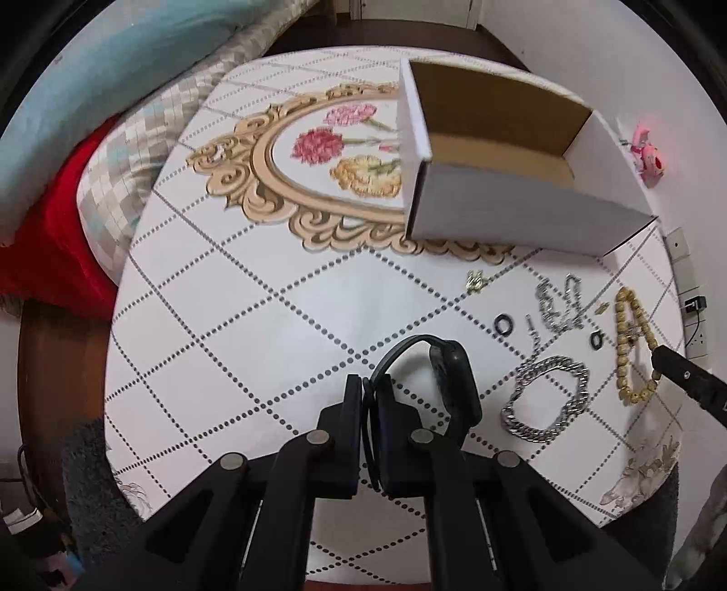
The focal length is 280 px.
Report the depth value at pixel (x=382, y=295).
Maybe 16.4 centimeters.
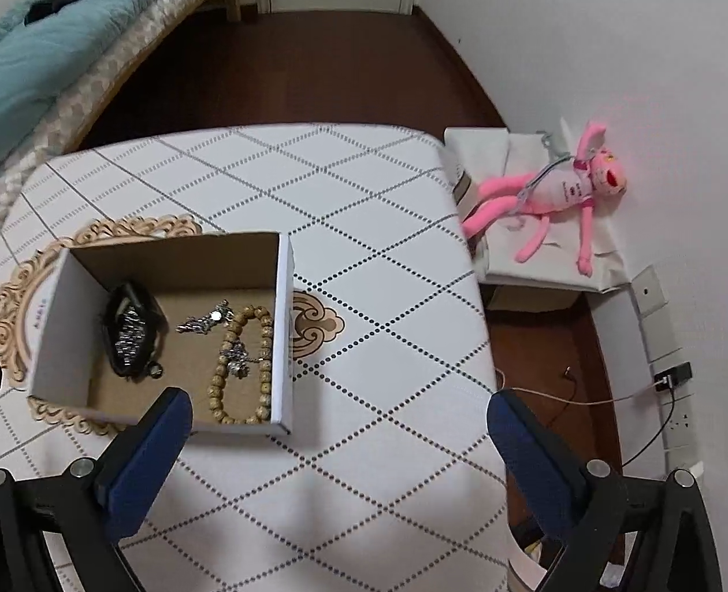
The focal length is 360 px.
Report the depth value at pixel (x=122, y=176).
Maybe 32.2 centimeters.
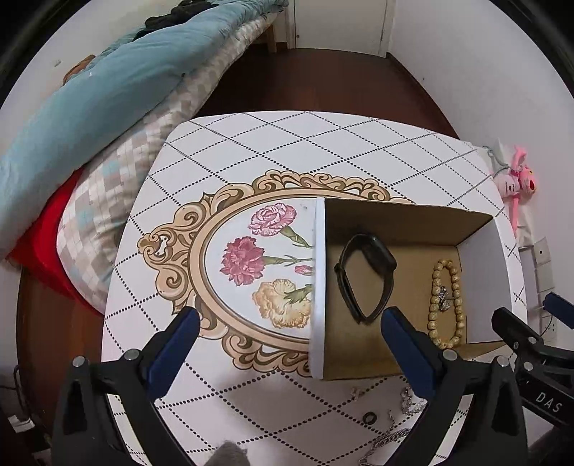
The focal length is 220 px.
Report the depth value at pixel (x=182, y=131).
Maybe 29.3 centimeters.
